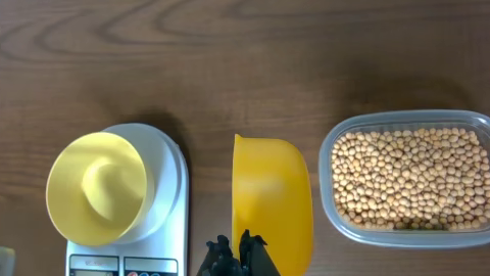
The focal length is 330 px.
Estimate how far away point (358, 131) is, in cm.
32.0
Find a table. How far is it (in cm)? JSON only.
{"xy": [5, 89], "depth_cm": 51.3}
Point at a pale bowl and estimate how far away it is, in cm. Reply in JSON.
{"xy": [97, 188], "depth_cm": 39.3}
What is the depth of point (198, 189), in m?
0.408
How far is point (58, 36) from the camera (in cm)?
51.2
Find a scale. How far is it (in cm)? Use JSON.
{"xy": [170, 218], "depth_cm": 38.2}
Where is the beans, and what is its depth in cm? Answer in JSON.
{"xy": [410, 176], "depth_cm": 30.7}
